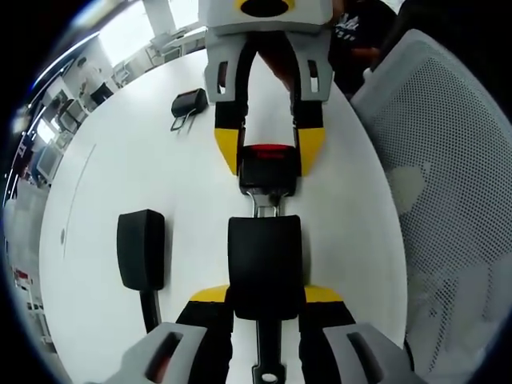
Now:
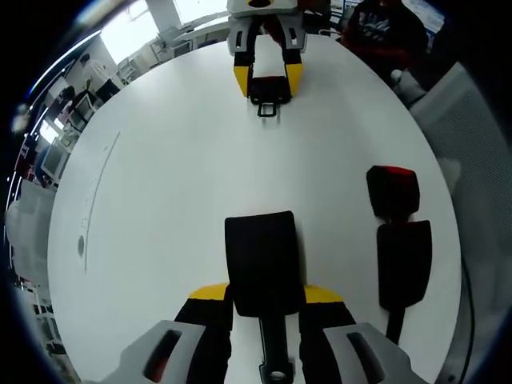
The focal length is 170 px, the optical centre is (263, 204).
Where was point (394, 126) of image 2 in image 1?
hidden
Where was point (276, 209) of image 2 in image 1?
[163, 202]
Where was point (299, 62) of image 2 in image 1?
moved
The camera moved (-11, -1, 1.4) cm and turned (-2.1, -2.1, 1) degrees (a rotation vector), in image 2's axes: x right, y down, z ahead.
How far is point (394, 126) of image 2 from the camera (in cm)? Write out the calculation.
In image 1: hidden, so can't triangulate
Depth ~ 16.3 cm
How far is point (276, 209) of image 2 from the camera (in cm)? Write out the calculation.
In image 1: (163, 202)
Lens distortion: too large to triangulate
Depth ~ 14.6 cm
